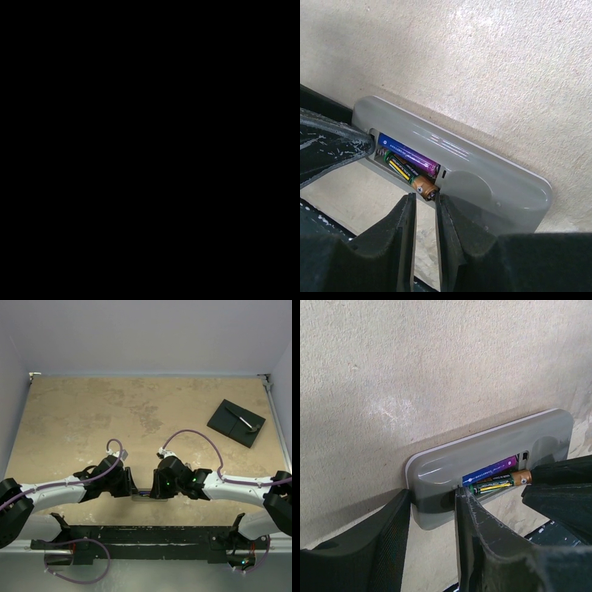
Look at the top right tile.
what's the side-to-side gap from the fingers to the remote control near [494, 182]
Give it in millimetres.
35 mm right
